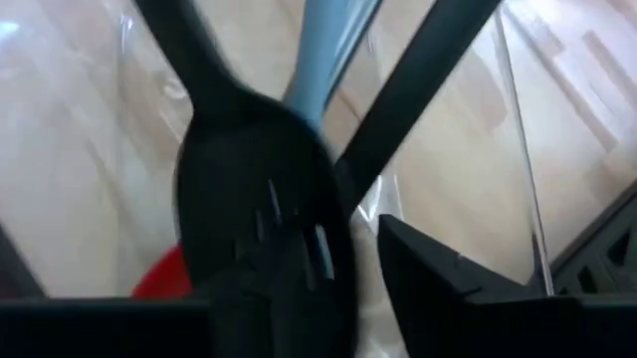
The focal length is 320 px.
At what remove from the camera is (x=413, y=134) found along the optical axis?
19.3 cm

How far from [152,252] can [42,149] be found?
0.252 ft

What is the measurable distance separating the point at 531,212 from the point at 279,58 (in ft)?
0.585

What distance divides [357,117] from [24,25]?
0.186 m

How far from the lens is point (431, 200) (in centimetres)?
18.9

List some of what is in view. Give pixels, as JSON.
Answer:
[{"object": "grey-blue spoon", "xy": [333, 49]}]

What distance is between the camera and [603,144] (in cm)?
21.2

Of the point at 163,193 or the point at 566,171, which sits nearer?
the point at 163,193

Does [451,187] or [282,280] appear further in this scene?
[451,187]

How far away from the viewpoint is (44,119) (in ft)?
0.543

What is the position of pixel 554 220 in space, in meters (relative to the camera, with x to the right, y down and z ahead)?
(0.146, 0.025, 0.198)

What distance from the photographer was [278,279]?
0.233 feet

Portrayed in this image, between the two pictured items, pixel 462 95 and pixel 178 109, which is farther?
pixel 462 95

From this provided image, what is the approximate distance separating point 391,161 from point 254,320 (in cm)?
14.9

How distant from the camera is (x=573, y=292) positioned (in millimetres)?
171

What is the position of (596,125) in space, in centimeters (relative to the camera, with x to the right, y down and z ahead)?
(18.5, -3.6, 21.4)

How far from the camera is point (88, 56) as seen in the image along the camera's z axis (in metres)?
0.173

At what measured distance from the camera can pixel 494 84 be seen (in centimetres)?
20.7
